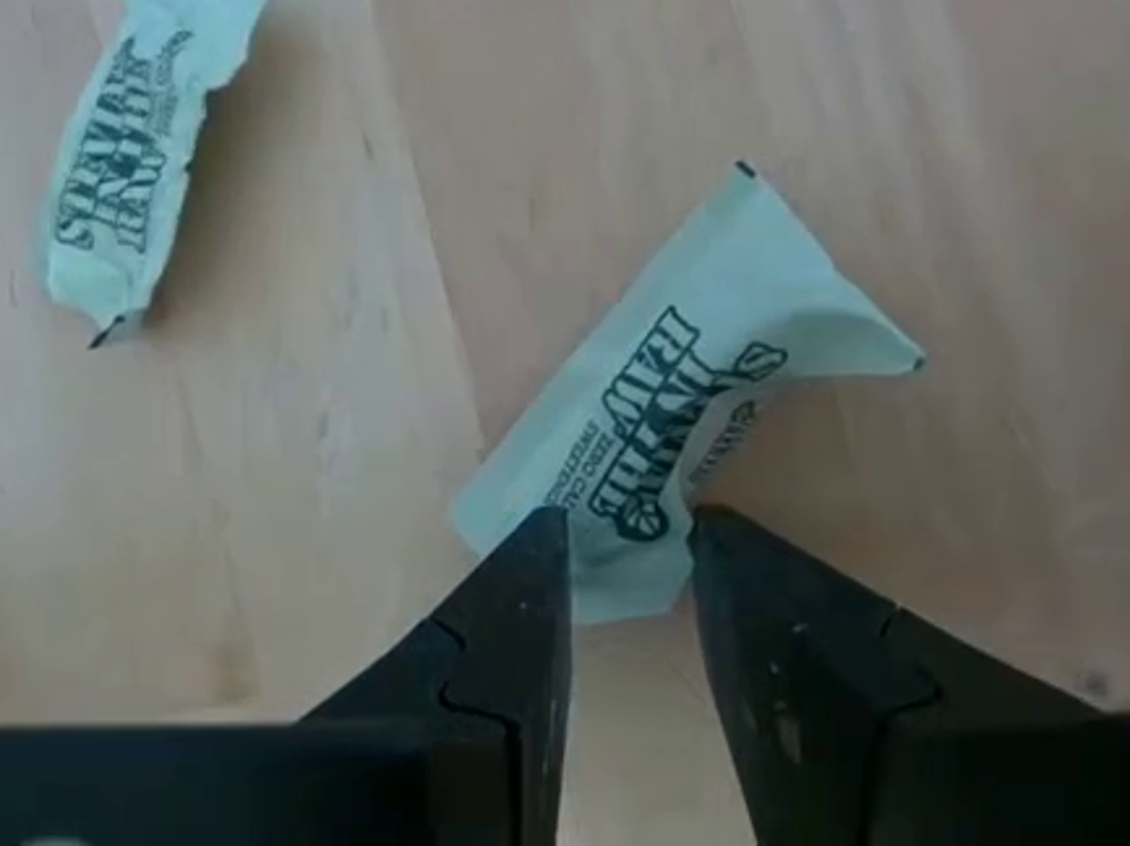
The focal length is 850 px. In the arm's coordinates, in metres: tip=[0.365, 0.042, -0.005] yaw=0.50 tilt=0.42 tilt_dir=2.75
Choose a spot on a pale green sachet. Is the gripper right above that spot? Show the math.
Pale green sachet: at (176, 58)
Spot straight below the gripper: (623, 532)
Error right in the image ≈ -0.063 m
Error up in the image ≈ 0.065 m
Image right, in the arm's axes = (cos(yaw), sin(yaw)) = (cos(0.50), sin(0.50)) = (0.878, 0.479)
Image up, in the arm's axes = (-sin(yaw), cos(yaw)) = (-0.479, 0.878)
Move = error right * image right + error up * image up = -0.063 * (0.878, 0.479) + 0.065 * (-0.479, 0.878) = (-0.086, 0.027) m
Target = tip + move = (0.365, 0.042) + (-0.086, 0.027) = (0.279, 0.069) m
Length of the move = sqrt((-0.086)^2 + 0.027^2) = 0.090 m
Lined up (within 0.02 m)? 0.090 >= 0.02, so no
